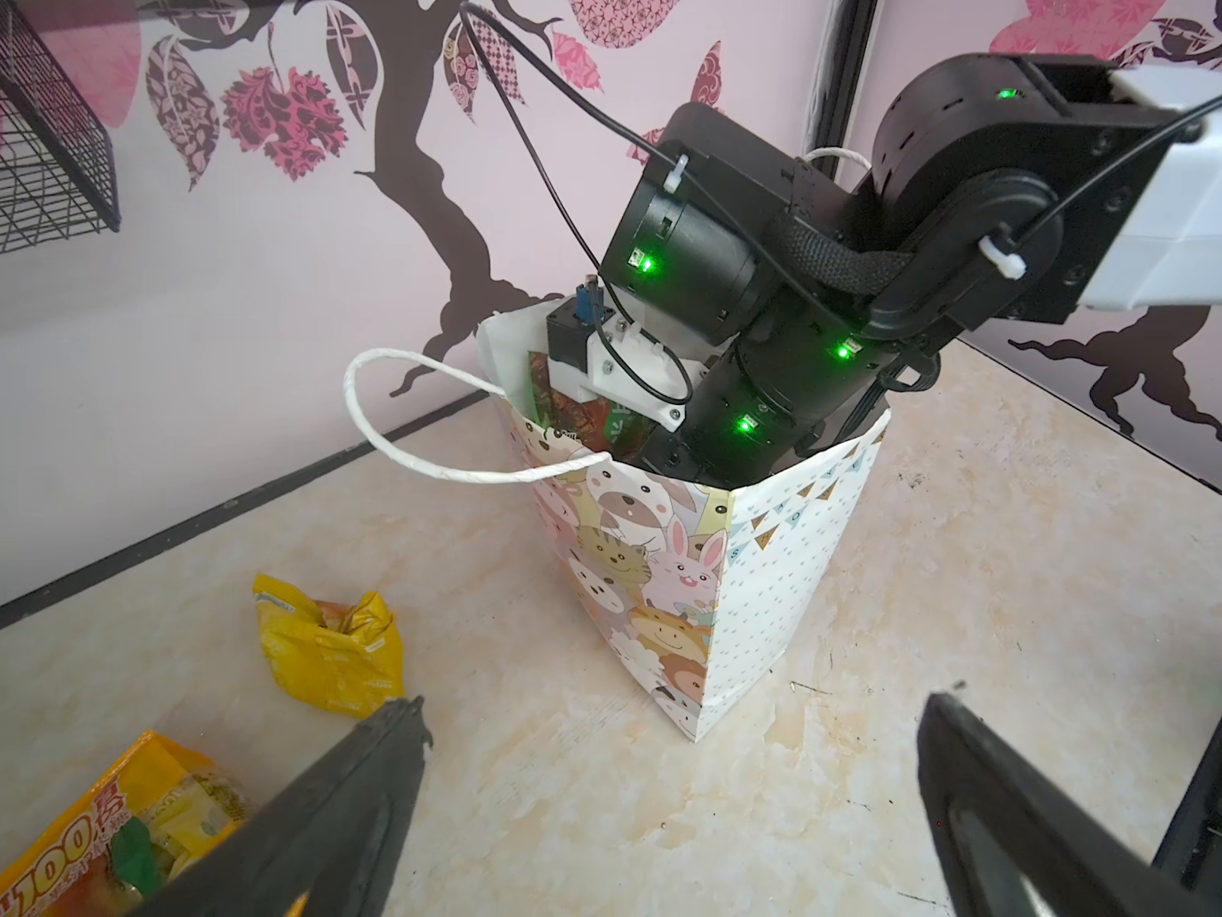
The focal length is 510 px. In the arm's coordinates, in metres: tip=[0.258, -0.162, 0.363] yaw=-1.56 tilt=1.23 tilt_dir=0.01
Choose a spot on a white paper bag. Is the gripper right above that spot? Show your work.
White paper bag: at (780, 571)
Going straight down, the gripper lands at: (667, 902)
Offset right in the picture ≈ 0.066 m
Offset up in the picture ≈ 0.116 m
Picture right, in the arm's axes = (cos(yaw), sin(yaw)) = (cos(-1.56), sin(-1.56)) = (0.011, -1.000)
Picture up, in the arm's axes = (-sin(yaw), cos(yaw)) = (1.000, 0.011)
Move = offset right × picture right + offset up × picture up = 0.066 × (0.011, -1.000) + 0.116 × (1.000, 0.011) = (0.117, -0.065) m
Goal = tip + move = (0.258, -0.162) + (0.117, -0.065) = (0.375, -0.227) m
Distance to move = √(0.117² + (-0.065)²) = 0.134 m
Lined up (within 0.02 m)? 0.134 ≥ 0.02, so no
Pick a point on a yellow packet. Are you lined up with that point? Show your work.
Yellow packet: at (335, 651)
Going straight down, the gripper lands at: (667, 902)
Offset right in the picture ≈ -0.243 m
Offset up in the picture ≈ 0.131 m
Picture right, in the arm's axes = (cos(yaw), sin(yaw)) = (cos(-1.56), sin(-1.56)) = (0.011, -1.000)
Picture up, in the arm's axes = (-sin(yaw), cos(yaw)) = (1.000, 0.011)
Move = offset right × picture right + offset up × picture up = -0.243 × (0.011, -1.000) + 0.131 × (1.000, 0.011) = (0.128, 0.244) m
Goal = tip + move = (0.258, -0.162) + (0.128, 0.244) = (0.386, 0.082) m
Distance to move = √(0.128² + 0.244²) = 0.276 m
Lined up (within 0.02 m)? 0.276 ≥ 0.02, so no
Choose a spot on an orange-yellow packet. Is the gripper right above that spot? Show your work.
Orange-yellow packet: at (104, 835)
Going straight down, the gripper lands at: (667, 902)
Offset right in the picture ≈ -0.348 m
Offset up in the picture ≈ 0.031 m
Picture right, in the arm's axes = (cos(yaw), sin(yaw)) = (cos(-1.56), sin(-1.56)) = (0.011, -1.000)
Picture up, in the arm's axes = (-sin(yaw), cos(yaw)) = (1.000, 0.011)
Move = offset right × picture right + offset up × picture up = -0.348 × (0.011, -1.000) + 0.031 × (1.000, 0.011) = (0.027, 0.348) m
Goal = tip + move = (0.258, -0.162) + (0.027, 0.348) = (0.285, 0.186) m
Distance to move = √(0.027² + 0.348²) = 0.349 m
Lined up (within 0.02 m)? 0.349 ≥ 0.02, so no
